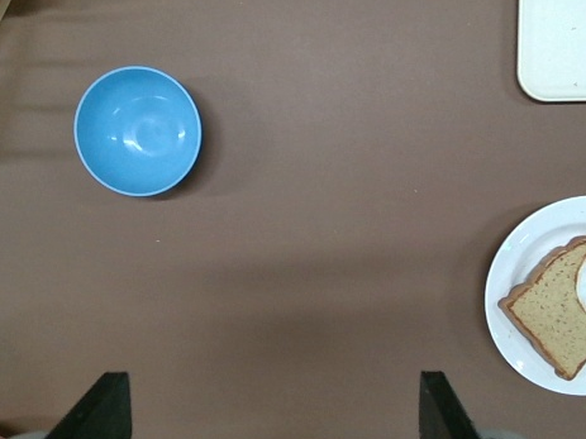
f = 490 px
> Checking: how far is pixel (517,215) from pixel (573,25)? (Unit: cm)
21.5 cm
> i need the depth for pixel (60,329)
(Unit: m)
0.597 m
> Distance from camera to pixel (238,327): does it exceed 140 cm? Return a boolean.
False
